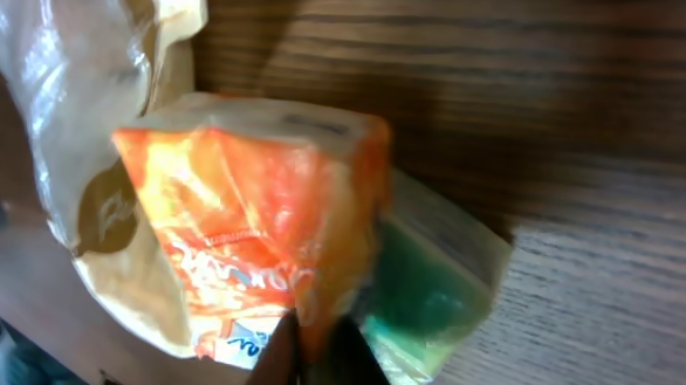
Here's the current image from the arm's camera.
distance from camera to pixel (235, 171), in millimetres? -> Approximately 69 mm.
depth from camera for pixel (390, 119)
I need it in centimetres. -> Around 10.1 cm.
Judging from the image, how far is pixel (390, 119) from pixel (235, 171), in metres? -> It's about 0.048 m.
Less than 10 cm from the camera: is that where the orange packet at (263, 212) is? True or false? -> true
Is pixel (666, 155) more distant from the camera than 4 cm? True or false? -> true
